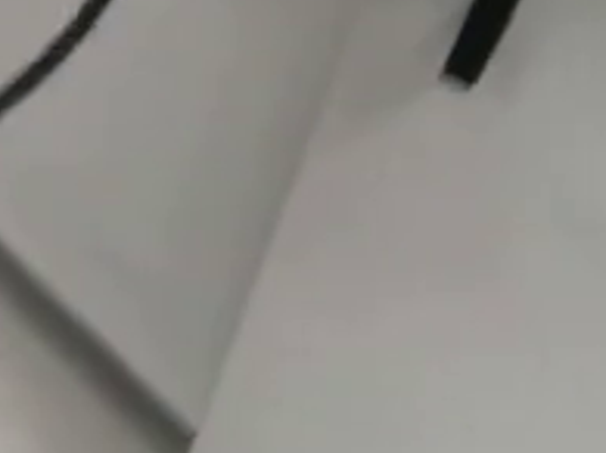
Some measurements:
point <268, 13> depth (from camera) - 20 inches.
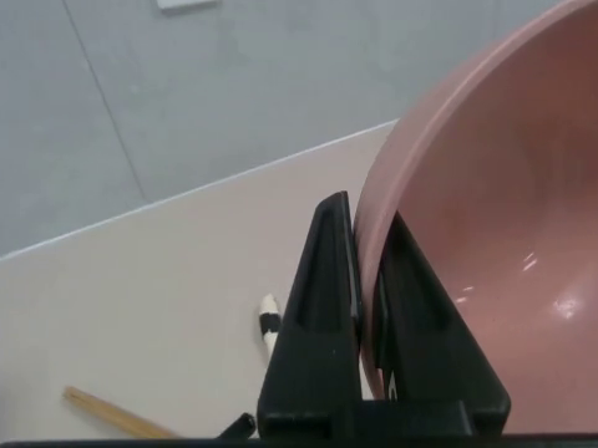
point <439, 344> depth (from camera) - 3 inches.
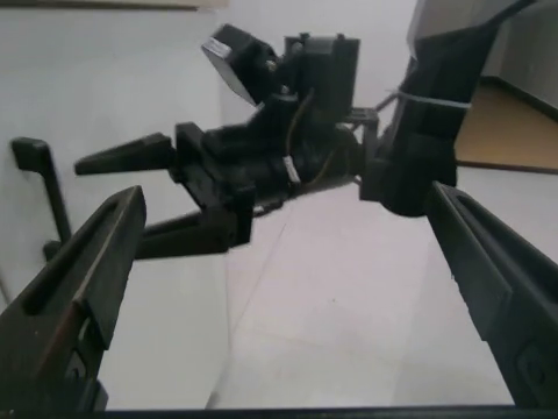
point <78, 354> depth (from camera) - 3 inches.
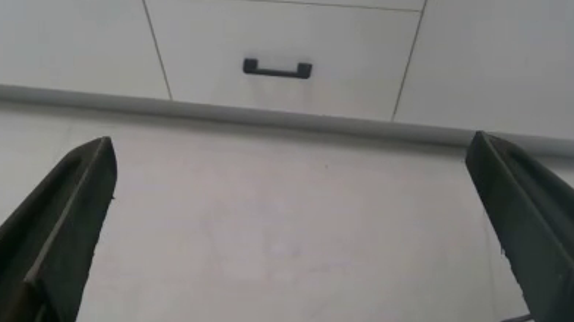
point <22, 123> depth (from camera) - 35 inches.
